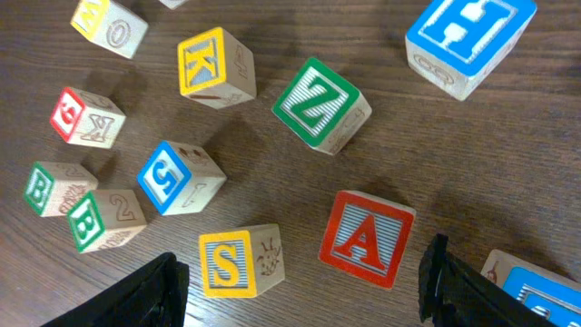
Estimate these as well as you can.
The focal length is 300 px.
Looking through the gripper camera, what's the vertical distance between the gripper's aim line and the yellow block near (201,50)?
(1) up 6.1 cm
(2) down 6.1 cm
1
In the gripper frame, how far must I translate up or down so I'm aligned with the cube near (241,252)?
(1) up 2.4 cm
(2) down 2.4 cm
2
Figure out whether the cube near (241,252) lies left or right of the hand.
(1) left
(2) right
1
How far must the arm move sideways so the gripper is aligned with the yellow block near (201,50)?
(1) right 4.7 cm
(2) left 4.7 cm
2
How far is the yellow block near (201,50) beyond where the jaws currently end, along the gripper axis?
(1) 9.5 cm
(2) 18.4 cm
1
